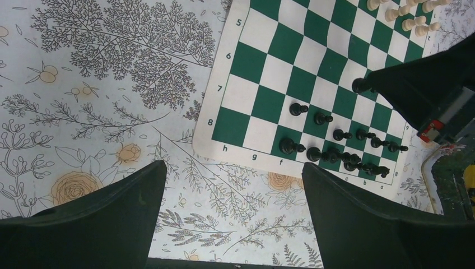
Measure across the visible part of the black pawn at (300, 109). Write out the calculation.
Actual size ≈ 2.3 cm
Opposite edges: (289, 109), (308, 109)
Apparent size = 308 − 289 = 19 px
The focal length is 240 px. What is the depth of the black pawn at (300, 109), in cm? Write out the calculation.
Depth = focal length × actual size / apparent size = 240 × 2.3 / 19 = 29.1 cm
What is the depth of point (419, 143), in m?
0.39
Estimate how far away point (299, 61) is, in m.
0.29
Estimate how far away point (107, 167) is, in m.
0.23
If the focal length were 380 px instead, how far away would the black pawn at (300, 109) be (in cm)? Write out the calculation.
Depth = focal length × actual size / apparent size = 380 × 2.3 / 19 = 46.0 cm
